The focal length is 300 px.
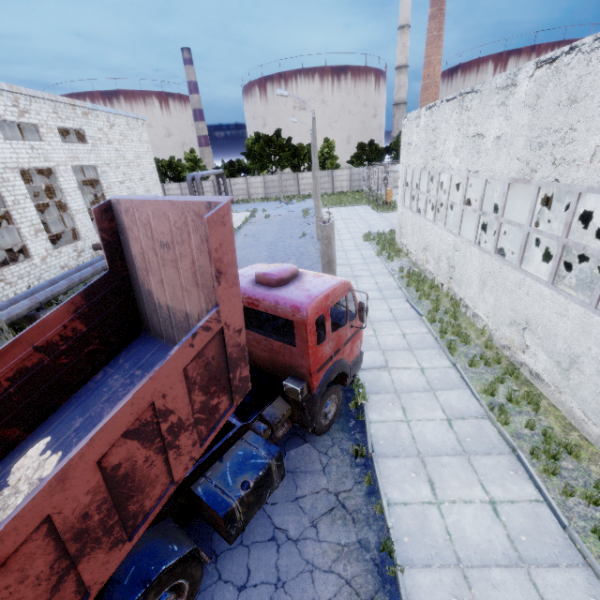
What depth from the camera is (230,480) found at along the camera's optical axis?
4.98 metres

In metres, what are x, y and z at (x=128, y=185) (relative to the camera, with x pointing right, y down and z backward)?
(-16.53, -11.10, -28.98)

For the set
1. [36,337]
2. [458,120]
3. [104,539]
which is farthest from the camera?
[458,120]

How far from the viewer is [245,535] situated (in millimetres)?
5566

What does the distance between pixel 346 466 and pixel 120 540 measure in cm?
461

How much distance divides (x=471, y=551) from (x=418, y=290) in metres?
10.6

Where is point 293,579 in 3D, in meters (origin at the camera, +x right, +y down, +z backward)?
(-0.10, 4.60, -4.93)

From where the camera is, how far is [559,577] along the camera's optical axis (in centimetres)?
470

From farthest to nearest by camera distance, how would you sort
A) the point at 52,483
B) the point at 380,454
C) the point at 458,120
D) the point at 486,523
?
the point at 458,120, the point at 380,454, the point at 486,523, the point at 52,483

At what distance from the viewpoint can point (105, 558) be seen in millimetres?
3107

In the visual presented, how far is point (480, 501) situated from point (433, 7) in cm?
9372

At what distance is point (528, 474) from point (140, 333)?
8.43 m

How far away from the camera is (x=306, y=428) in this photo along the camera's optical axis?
654 cm

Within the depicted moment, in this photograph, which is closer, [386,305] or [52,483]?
[52,483]

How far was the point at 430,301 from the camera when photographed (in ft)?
42.8

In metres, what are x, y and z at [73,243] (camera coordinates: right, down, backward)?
(-16.60, -4.16, -22.00)

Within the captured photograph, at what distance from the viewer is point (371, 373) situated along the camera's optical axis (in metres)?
9.33

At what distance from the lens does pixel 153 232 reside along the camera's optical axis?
4.63 m

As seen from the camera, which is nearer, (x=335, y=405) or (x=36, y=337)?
(x=36, y=337)

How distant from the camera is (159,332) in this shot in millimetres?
5652

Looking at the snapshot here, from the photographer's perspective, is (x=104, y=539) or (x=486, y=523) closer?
(x=104, y=539)

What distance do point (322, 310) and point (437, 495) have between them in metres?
4.29

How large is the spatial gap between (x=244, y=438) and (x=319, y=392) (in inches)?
68.3
